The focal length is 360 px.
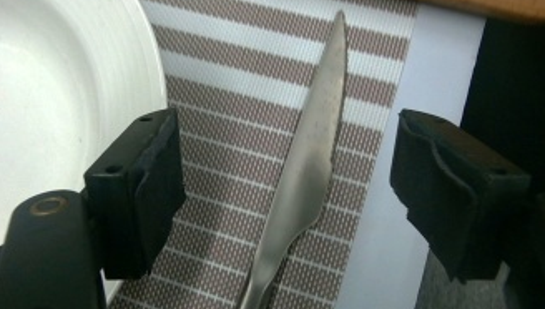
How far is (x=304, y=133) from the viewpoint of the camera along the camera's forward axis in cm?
16.1

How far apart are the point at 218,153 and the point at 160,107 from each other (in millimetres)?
40

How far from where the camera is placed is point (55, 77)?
166 mm

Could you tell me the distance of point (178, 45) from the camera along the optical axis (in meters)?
0.173

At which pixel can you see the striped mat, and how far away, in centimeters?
(260, 65), 16.9 centimeters

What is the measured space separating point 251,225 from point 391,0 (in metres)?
0.122

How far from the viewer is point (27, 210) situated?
0.071 meters

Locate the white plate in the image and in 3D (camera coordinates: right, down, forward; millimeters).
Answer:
(0, 88), at (-131, -32, 168)

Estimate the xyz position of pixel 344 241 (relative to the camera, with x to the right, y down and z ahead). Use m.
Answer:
(0.031, 0.037, 0.156)

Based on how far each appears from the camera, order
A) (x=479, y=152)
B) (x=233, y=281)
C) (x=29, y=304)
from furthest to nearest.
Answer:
(x=233, y=281) → (x=479, y=152) → (x=29, y=304)

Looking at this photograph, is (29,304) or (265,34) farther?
(265,34)

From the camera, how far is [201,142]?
165 mm

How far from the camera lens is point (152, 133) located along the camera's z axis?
0.289 feet

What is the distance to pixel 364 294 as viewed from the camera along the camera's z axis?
0.153 m

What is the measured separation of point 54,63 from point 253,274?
134 millimetres

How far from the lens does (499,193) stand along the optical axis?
7.4cm

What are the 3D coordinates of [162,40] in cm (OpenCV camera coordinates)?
(-5.4, -5.6, 17.4)

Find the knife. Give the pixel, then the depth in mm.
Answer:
(301,173), 158 mm

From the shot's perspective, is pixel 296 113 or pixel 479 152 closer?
pixel 479 152

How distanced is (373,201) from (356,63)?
6.3 centimetres
